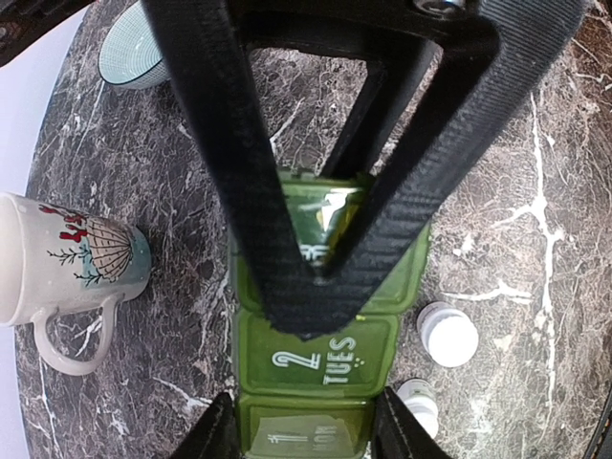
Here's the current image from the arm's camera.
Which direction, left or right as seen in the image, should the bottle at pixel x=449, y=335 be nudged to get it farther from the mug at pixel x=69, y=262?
right

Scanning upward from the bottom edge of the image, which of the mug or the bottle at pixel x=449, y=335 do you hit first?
the bottle

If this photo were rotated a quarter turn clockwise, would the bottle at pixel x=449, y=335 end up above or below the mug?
below

